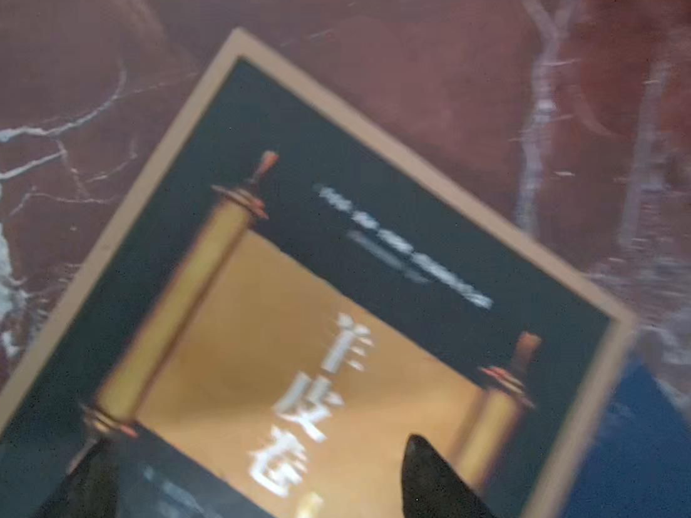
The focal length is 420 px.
From where the picture was taken, the surface at (479, 240) is about 0.135 m away.
The surface at (164, 407) and the surface at (665, 483) are 0.163 m apart.
The range from the camera to the surface at (26, 501) is 0.104 m.
Checking the surface at (665, 483) against the surface at (110, 197), the one with less depth is the surface at (110, 197).
Relative to the camera, the surface at (164, 407) sits at a depth of 0.112 m.
The estimated depth of the surface at (14, 294) from the camera is 0.109 m.
From the viewpoint of this photo, the surface at (401, 358) is 0.128 m away.
